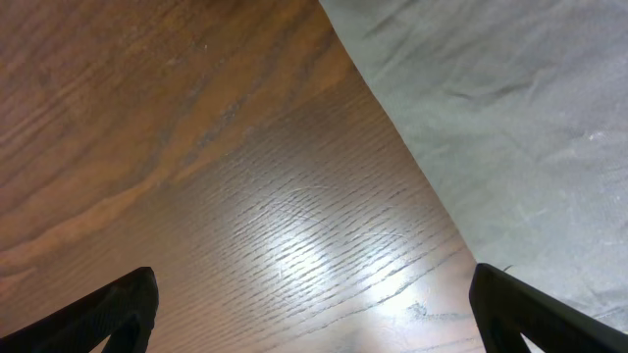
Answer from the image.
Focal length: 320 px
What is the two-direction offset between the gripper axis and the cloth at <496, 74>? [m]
right by 0.112m; up by 0.047m
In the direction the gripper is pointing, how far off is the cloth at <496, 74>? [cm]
13.0cm
